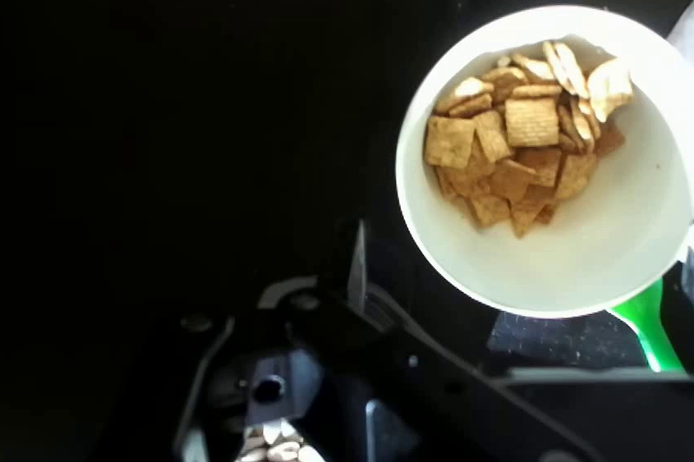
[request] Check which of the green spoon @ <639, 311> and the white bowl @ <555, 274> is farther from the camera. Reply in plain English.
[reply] Comparing the white bowl @ <555, 274> and the green spoon @ <639, 311>, the more distant object is the green spoon.
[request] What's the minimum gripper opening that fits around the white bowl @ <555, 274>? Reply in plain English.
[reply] The white bowl @ <555, 274> has a width of 110 millimeters.
